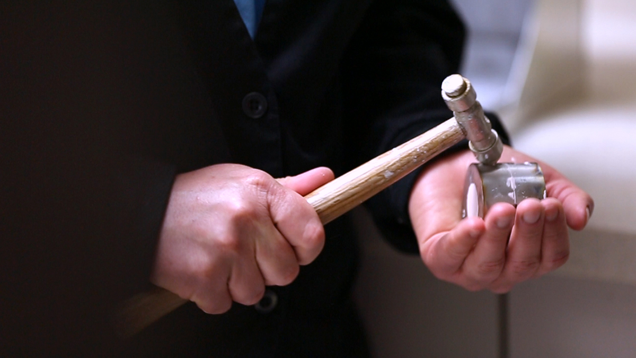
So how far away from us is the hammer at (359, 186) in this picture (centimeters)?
approx. 46.5 centimeters
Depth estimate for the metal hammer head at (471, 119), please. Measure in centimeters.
approx. 46.3 centimeters
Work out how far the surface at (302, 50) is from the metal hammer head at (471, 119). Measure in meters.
approx. 0.124 meters
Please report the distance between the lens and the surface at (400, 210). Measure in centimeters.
approx. 54.8 centimeters
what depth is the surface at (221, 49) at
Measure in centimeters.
approx. 49.2 centimeters
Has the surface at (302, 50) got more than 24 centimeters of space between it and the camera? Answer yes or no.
yes
